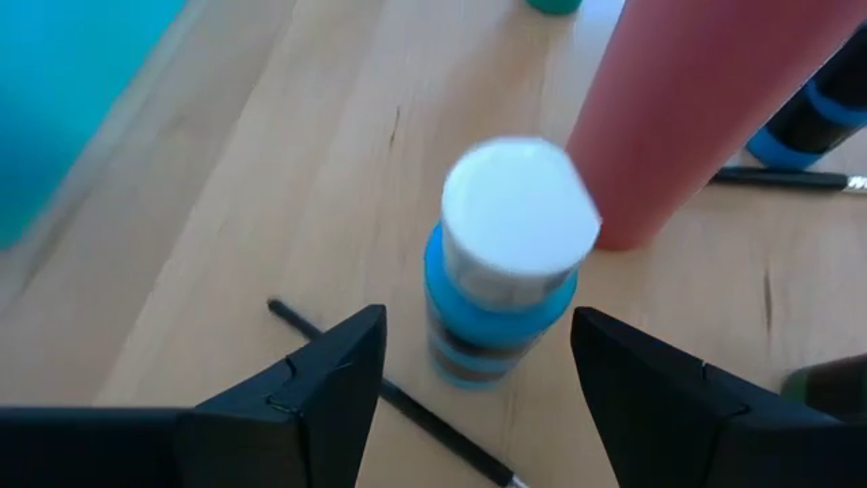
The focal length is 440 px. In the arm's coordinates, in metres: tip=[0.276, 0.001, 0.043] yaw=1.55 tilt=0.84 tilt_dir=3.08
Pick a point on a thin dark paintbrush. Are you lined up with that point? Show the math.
Thin dark paintbrush: at (393, 399)
Going straight down, the gripper lands at: (478, 324)
Gap right in the image ≈ -0.024 m
Gap up in the image ≈ -0.009 m
Image right, in the arm's axes = (cos(yaw), sin(yaw)) = (cos(1.55), sin(1.55)) = (0.021, 1.000)
Image up, in the arm's axes = (-sin(yaw), cos(yaw)) = (-1.000, 0.021)
Move = gap right × image right + gap up × image up = -0.024 × (0.021, 1.000) + (-0.009) × (-1.000, 0.021) = (0.008, -0.024) m
Goal = tip + move = (0.276, 0.001) + (0.008, -0.024) = (0.284, -0.023) m
Length of the move = √(0.008² + (-0.024)²) = 0.025 m
Lined up (within 0.02 m)? 0.025 ≥ 0.02, so no
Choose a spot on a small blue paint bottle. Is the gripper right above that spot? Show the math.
Small blue paint bottle: at (504, 265)
Going straight down, the gripper lands at: (478, 324)
Gap right in the image ≈ -0.002 m
Gap up in the image ≈ -0.006 m (as if seen from straight overhead; perspective puts the point's pixel above the landing spot)
Image right, in the arm's axes = (cos(yaw), sin(yaw)) = (cos(1.55), sin(1.55)) = (0.021, 1.000)
Image up, in the arm's axes = (-sin(yaw), cos(yaw)) = (-1.000, 0.021)
Move = gap right × image right + gap up × image up = -0.002 × (0.021, 1.000) + (-0.006) × (-1.000, 0.021) = (0.006, -0.002) m
Goal = tip + move = (0.276, 0.001) + (0.006, -0.002) = (0.282, -0.001) m
Length of the move = √(0.006² + (-0.002)²) = 0.006 m
Lined up (within 0.02 m)? 0.006 < 0.02, so yes
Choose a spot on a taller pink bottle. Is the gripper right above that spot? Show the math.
Taller pink bottle: at (705, 110)
Going straight down, the gripper lands at: (478, 324)
Gap right in the image ≈ 0.056 m
Gap up in the image ≈ 0.048 m
Image right, in the arm's axes = (cos(yaw), sin(yaw)) = (cos(1.55), sin(1.55)) = (0.021, 1.000)
Image up, in the arm's axes = (-sin(yaw), cos(yaw)) = (-1.000, 0.021)
Move = gap right × image right + gap up × image up = 0.056 × (0.021, 1.000) + 0.048 × (-1.000, 0.021) = (-0.047, 0.057) m
Goal = tip + move = (0.276, 0.001) + (-0.047, 0.057) = (0.229, 0.058) m
Length of the move = √((-0.047)² + 0.057²) = 0.074 m
Lined up (within 0.02 m)? 0.074 ≥ 0.02, so no
